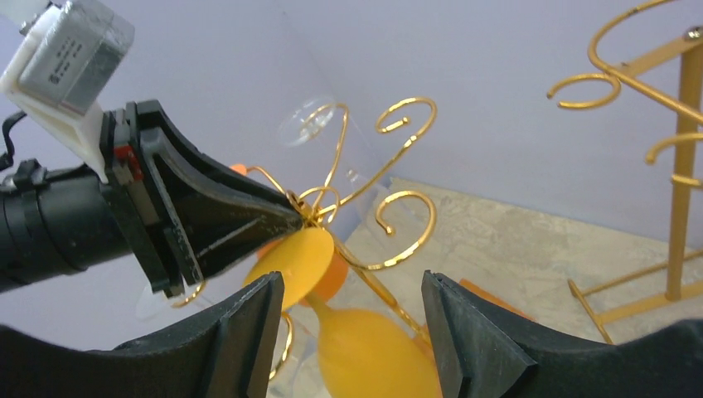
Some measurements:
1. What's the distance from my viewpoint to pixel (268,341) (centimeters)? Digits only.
11.9
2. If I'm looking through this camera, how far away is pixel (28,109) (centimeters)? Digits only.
14.5
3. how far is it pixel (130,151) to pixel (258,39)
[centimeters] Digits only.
46.7
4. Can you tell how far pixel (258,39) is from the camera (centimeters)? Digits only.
57.3
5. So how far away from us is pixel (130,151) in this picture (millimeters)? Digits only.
174
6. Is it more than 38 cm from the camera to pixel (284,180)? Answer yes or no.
yes
